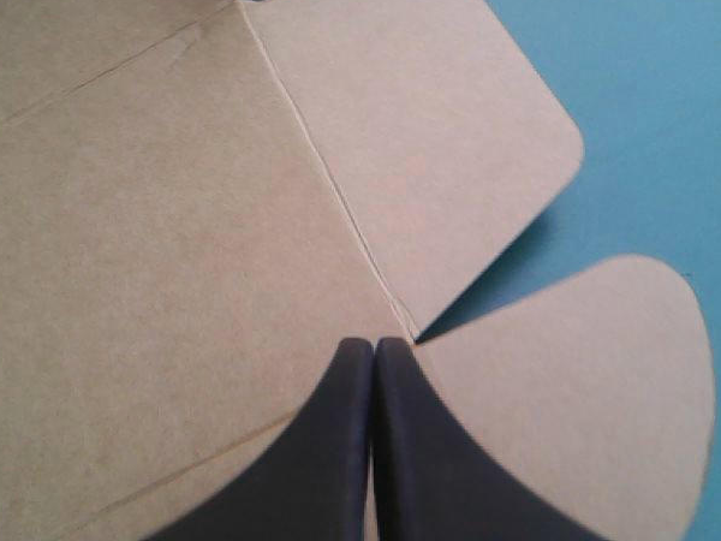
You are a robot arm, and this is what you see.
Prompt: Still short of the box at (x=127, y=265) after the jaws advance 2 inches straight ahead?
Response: Yes

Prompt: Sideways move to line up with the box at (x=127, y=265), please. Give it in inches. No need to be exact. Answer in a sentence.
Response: Relative to the jaws, the side-to-side position of the box at (x=127, y=265) is 4 inches to the left.

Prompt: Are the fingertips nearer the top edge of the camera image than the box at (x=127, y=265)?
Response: No.

